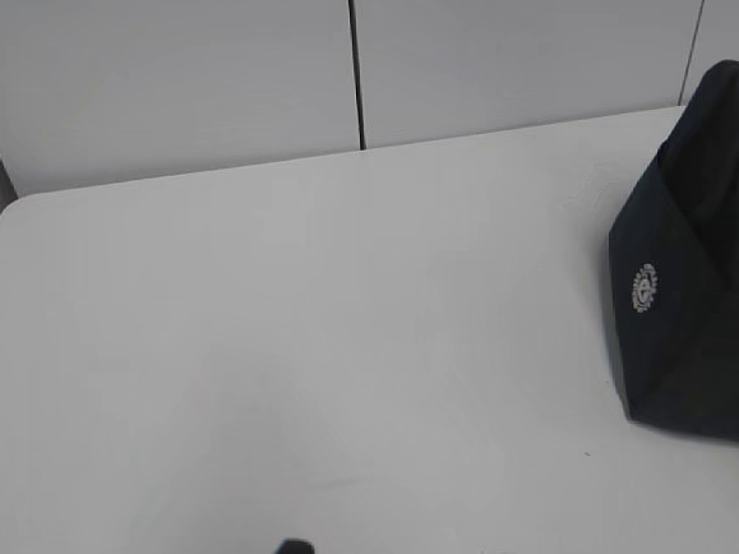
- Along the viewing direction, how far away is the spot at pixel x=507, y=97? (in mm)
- ~653 millimetres.
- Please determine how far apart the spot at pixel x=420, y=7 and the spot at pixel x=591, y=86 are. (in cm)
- ~21.2 centimetres.
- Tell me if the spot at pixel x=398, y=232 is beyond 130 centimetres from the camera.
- No.
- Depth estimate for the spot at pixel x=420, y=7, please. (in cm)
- ~57.5 centimetres.
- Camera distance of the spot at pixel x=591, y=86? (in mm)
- ~660 millimetres.
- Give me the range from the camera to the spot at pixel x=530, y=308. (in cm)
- ~48.0 centimetres.
